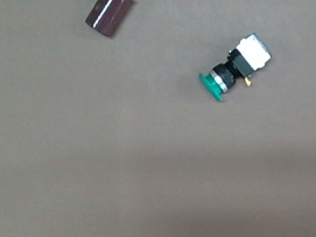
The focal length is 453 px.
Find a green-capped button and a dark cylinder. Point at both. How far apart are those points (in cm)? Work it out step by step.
Green-capped button: pixel (231, 72), depth ~ 49.9 cm
Dark cylinder: pixel (108, 11), depth ~ 48.6 cm
Gap in the image plane ~ 14.7 cm
Depth gap = 49.9 - 48.6 = 1.3 cm
Total distance = sqrt(gap in the image plane**2 + depth gap**2) = sqrt(14.7**2 + 1.3**2) = 14.8 cm
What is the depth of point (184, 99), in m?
0.53
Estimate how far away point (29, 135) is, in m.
0.54
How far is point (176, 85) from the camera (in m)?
0.52
